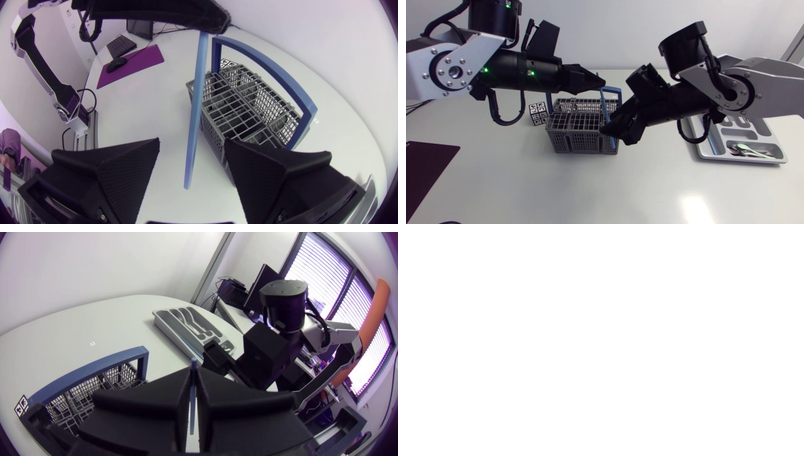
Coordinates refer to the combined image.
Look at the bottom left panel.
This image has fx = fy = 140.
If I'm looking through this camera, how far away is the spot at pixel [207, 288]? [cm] about 97.1 cm
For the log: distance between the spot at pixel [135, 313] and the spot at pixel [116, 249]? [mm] about 332 mm
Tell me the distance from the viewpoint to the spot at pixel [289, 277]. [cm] about 161.3 cm
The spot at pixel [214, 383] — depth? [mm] about 63 mm
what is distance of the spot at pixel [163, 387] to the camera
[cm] about 5.8 cm
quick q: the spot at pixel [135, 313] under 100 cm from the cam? yep
